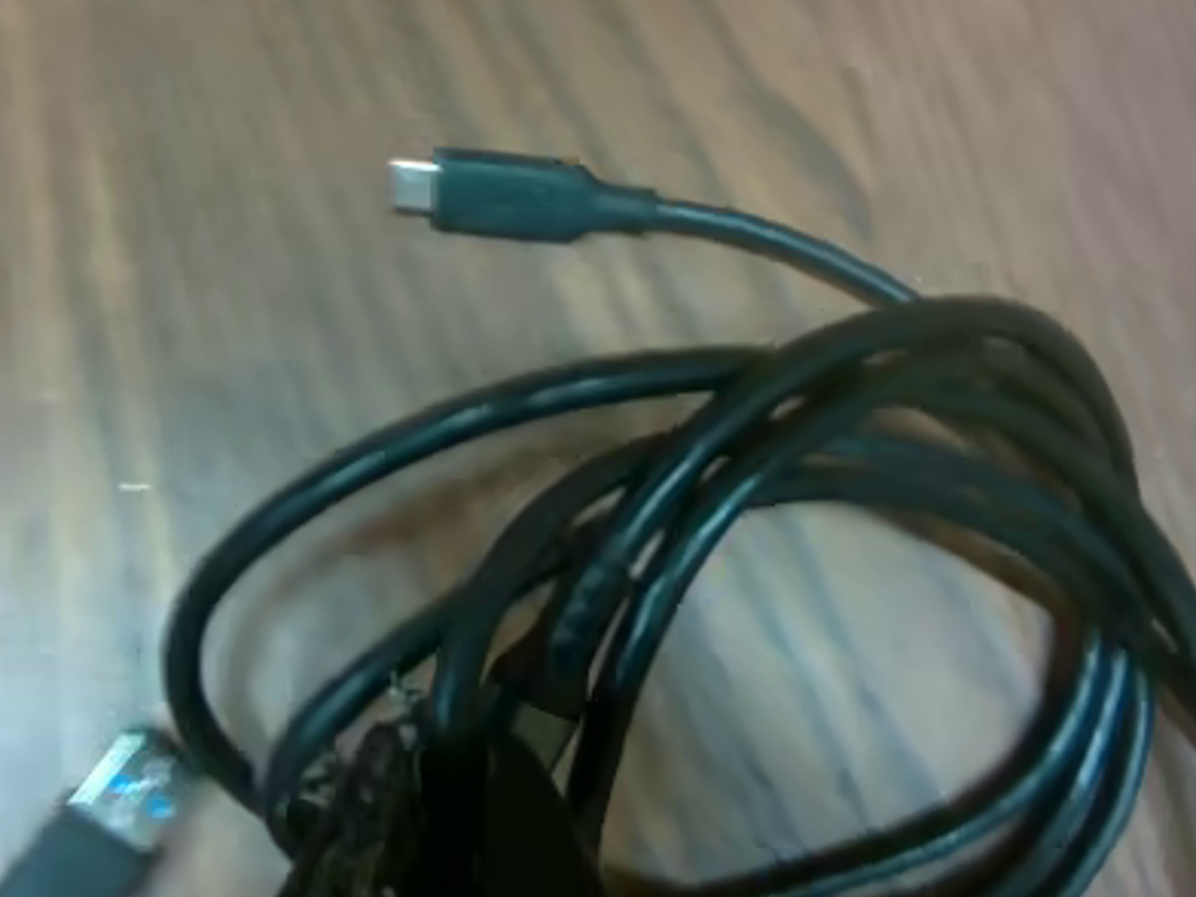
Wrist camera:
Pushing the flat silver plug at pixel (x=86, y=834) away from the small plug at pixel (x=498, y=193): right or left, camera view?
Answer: Left
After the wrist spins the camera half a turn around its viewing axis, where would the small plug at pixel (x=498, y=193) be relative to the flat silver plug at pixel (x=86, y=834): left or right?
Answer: Left
